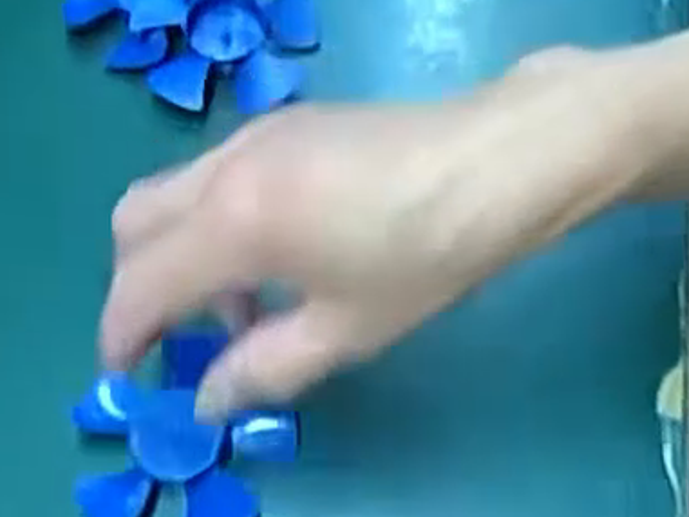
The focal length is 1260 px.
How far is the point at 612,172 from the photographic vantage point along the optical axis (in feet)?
1.107

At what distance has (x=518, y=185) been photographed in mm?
330

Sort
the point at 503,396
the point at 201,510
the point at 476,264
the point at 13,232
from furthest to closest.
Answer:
the point at 503,396, the point at 13,232, the point at 201,510, the point at 476,264

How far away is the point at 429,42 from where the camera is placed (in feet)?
1.651

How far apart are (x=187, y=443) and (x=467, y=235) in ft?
0.434

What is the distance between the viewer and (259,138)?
14.16 inches

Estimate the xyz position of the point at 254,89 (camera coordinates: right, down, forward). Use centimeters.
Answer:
(-3.6, -6.6, 49.2)

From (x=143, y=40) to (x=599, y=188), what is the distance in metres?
0.226

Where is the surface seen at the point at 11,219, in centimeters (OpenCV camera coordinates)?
(-12.7, -1.5, 48.0)

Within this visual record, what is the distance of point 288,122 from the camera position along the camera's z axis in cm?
36.4

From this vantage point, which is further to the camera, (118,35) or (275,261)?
(118,35)

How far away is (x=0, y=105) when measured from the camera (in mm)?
502

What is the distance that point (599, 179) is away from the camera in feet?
1.105

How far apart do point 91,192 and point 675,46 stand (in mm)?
230

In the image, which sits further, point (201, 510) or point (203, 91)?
point (203, 91)

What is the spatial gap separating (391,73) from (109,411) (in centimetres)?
17.6

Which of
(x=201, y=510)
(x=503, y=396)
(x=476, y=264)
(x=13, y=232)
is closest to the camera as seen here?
(x=476, y=264)

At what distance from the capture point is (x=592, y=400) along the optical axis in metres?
0.566

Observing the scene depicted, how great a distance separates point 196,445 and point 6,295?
10.6cm

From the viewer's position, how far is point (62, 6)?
0.521 m

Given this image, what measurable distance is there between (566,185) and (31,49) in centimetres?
26.4

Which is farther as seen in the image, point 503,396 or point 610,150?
point 503,396

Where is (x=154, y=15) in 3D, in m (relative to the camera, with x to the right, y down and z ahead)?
(-0.075, -0.096, 0.495)
